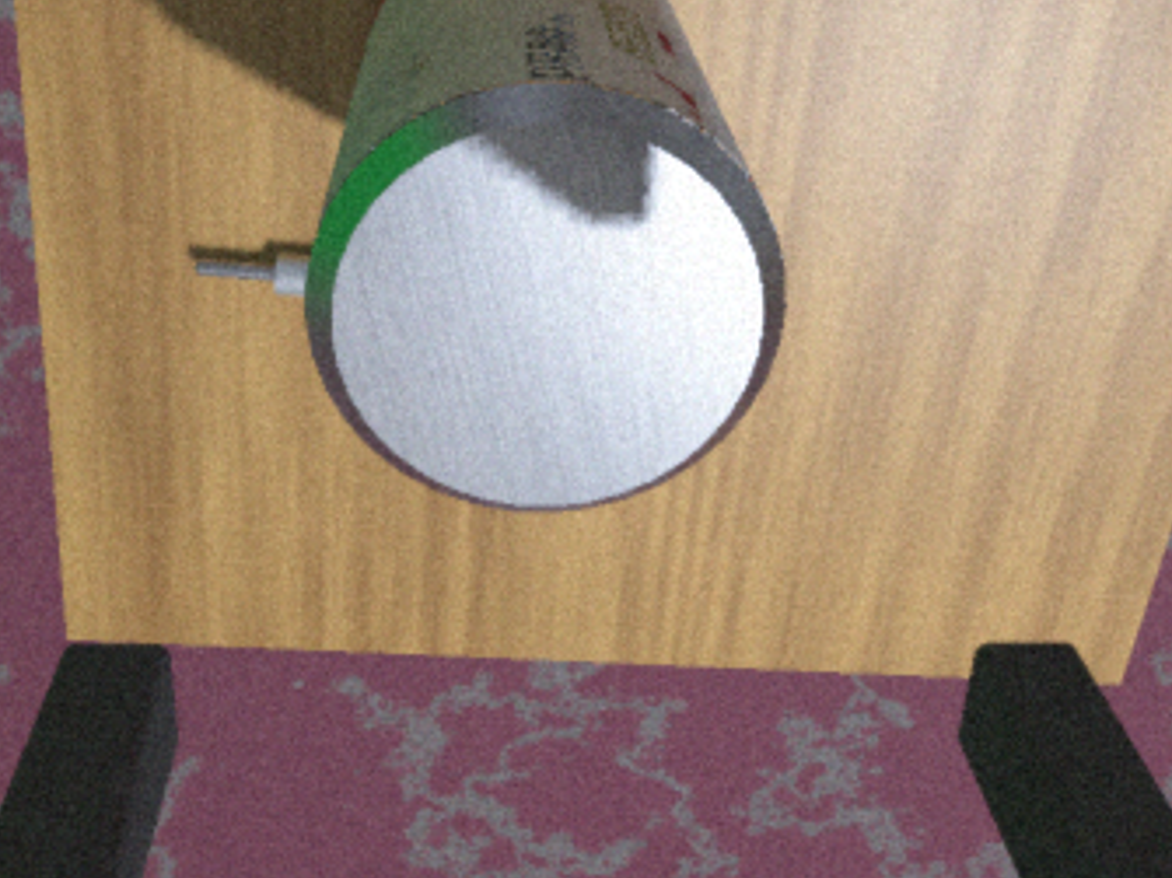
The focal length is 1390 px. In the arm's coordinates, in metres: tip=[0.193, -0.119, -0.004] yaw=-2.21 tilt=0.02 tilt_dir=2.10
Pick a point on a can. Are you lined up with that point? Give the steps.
Can: pixel (540, 229)
Going straight down, the gripper lands at: (544, 323)
Offset right in the image: about -0.001 m
Offset up in the image: about 0.013 m
Image right, in the arm's axes = (cos(yaw), sin(yaw)) = (cos(-2.21), sin(-2.21)) = (-0.597, -0.803)
Image up, in the arm's axes = (-sin(yaw), cos(yaw)) = (0.803, -0.597)
Move = offset right * image right + offset up * image up = -0.001 * (-0.597, -0.803) + 0.013 * (0.803, -0.597) = (0.011, -0.007) m
Target = tip + move = (0.193, -0.119) + (0.011, -0.007) = (0.204, -0.126) m
Length of the move = sqrt(0.011^2 + (-0.007)^2) = 0.013 m
Lined up (within 0.02 m)? 0.013 < 0.02, so yes
